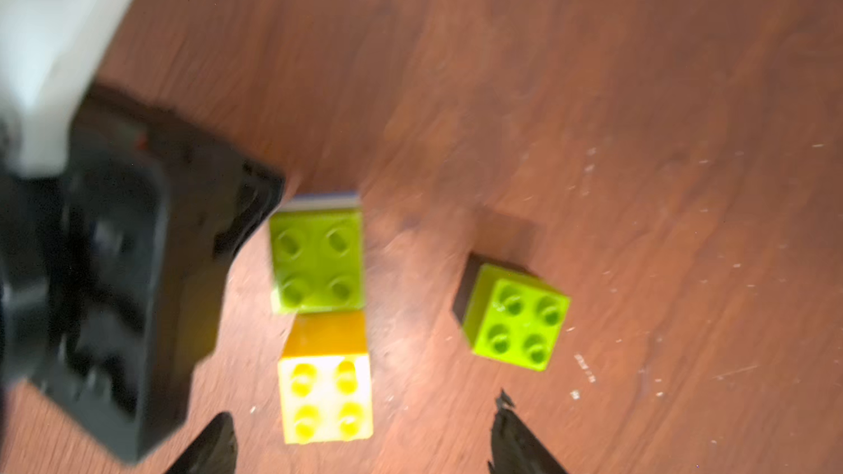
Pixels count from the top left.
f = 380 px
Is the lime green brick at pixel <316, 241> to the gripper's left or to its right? For the lime green brick at pixel <316, 241>, it's left.
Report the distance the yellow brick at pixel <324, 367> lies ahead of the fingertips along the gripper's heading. About 3.2 centimetres.
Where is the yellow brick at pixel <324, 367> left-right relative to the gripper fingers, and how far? Approximately 1.8 centimetres left.
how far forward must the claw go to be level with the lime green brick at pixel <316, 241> That'd be 4.9 centimetres.
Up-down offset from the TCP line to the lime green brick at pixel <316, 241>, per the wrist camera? Move 2.6 centimetres up.
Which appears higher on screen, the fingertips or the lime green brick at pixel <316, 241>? The lime green brick at pixel <316, 241> is higher in the photo.
